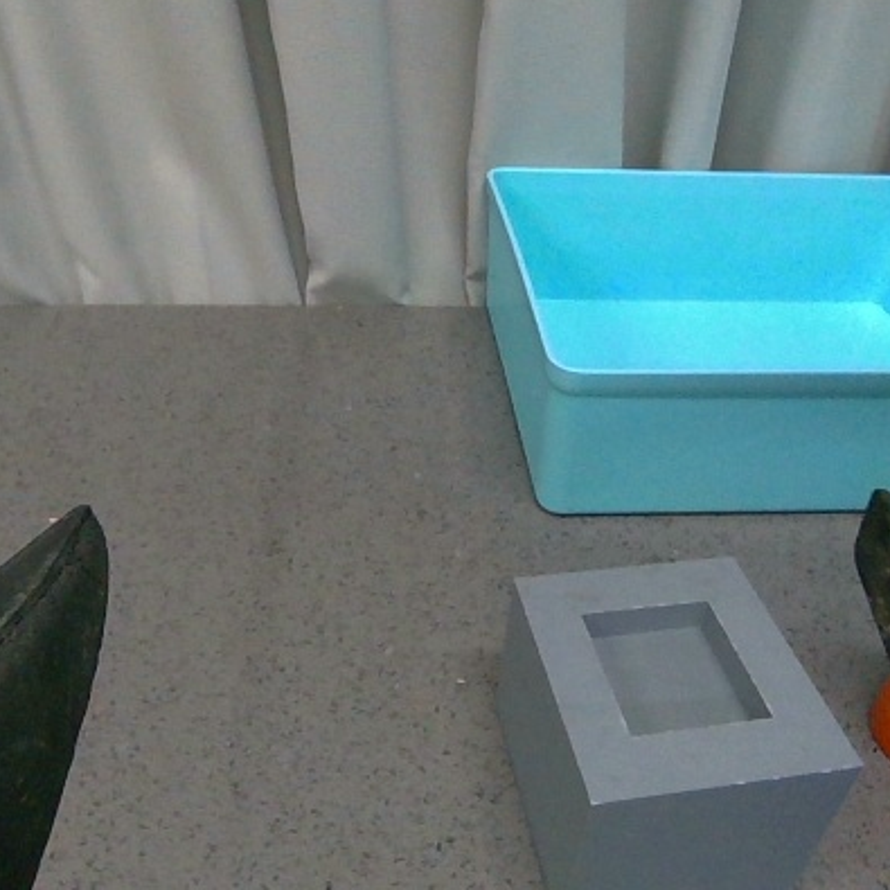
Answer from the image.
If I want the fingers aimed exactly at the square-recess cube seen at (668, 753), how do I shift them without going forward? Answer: 3.1 inches to the right, 7.1 inches down
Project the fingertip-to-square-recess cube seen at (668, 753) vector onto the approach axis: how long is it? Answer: ~4.1 inches
